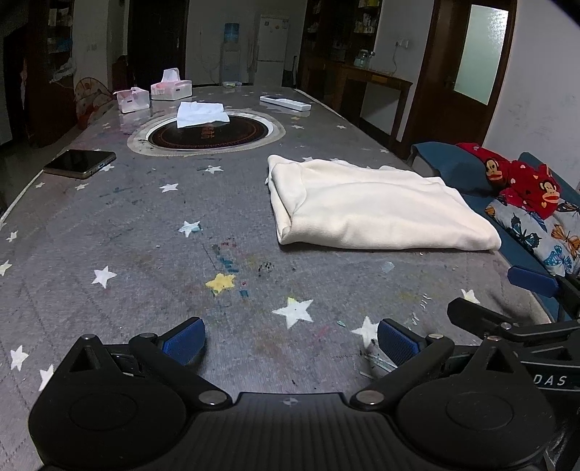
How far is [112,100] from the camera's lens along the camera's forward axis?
91.91 inches

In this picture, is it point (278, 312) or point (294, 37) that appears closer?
point (278, 312)

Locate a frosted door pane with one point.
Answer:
(484, 51)

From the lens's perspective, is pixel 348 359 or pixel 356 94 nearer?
pixel 348 359

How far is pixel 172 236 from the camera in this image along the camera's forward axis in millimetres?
233

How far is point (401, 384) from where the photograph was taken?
2.57 inches

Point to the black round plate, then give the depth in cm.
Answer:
(207, 132), 46.2 cm

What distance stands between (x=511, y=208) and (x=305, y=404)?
1445 mm

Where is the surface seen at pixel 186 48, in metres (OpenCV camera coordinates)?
(-1.768, -3.455, 3.257)

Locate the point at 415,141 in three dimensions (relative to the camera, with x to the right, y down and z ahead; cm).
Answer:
(116.8, -107.1, 220.0)

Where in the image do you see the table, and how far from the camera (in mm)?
(145, 225), 241 mm

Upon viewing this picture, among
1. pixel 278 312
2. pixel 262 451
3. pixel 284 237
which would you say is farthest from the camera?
pixel 284 237

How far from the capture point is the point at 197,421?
50mm

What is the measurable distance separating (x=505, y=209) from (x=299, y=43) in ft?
14.64

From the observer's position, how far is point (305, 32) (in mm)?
3507

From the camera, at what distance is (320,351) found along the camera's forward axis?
17.1cm

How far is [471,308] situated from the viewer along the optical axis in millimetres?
139

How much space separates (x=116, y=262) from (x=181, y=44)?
4.89 meters

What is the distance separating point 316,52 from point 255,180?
4506 millimetres

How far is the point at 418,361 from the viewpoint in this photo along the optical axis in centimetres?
7.7
